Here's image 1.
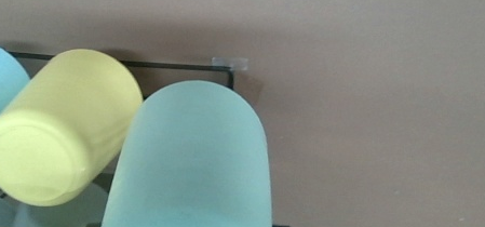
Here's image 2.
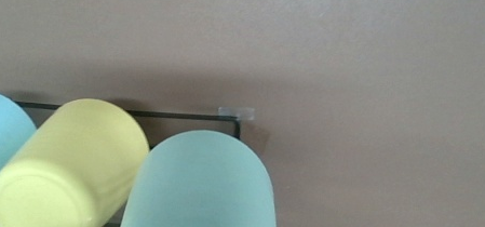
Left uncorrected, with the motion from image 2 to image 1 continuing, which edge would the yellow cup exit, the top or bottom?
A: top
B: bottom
A

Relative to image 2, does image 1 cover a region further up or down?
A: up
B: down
B

